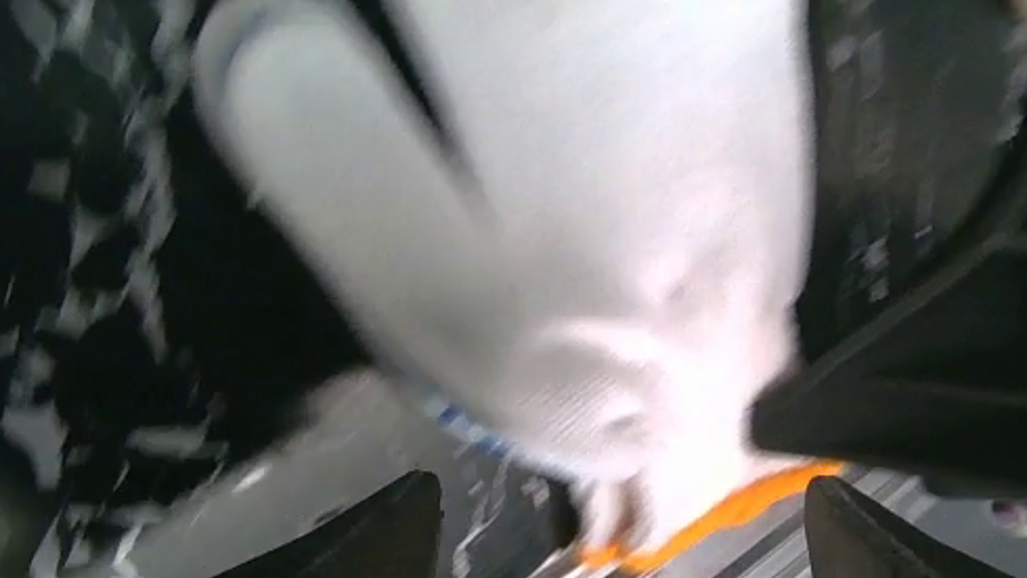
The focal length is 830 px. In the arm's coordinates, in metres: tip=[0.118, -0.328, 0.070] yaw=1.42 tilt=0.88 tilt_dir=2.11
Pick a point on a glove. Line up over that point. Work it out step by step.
Glove: pixel (573, 267)
Going straight down, the gripper lands at: (537, 450)
Offset right in the picture ≈ 0.018 m
Offset up in the picture ≈ 0.033 m
Picture right, in the arm's axes = (cos(yaw), sin(yaw)) = (cos(1.42), sin(1.42)) = (0.150, 0.989)
Picture up, in the arm's axes = (-sin(yaw), cos(yaw)) = (-0.989, 0.150)
Move = offset right × picture right + offset up × picture up = 0.018 × (0.150, 0.989) + 0.033 × (-0.989, 0.150) = (-0.030, 0.023) m
Goal = tip + move = (0.118, -0.328) + (-0.030, 0.023) = (0.088, -0.305) m
Distance to move = √((-0.030)² + 0.023²) = 0.038 m
Lined up to begin with (within 0.02 m)? 0.038 ≥ 0.02, so no
